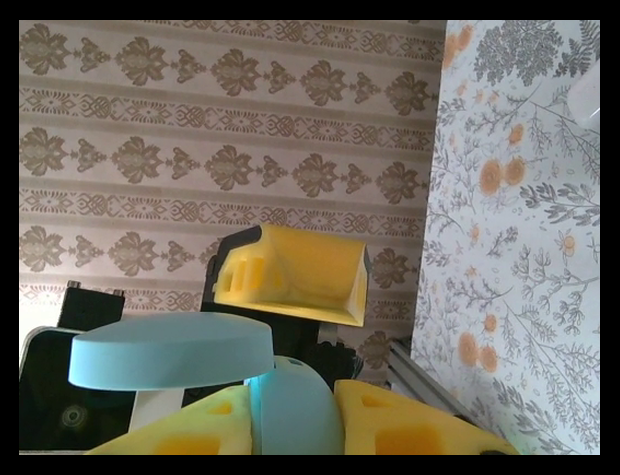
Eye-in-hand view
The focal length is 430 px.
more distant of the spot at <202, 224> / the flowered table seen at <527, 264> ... spot at <202, 224>
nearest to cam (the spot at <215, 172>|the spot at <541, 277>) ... spot at <541, 277>
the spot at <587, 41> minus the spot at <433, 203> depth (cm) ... -25.1
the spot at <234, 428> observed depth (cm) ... 7.0
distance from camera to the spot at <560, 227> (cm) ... 38.8
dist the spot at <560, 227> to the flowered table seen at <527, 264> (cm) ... 5.3
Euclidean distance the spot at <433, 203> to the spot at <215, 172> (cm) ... 32.5
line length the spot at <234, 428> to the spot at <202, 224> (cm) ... 60.4
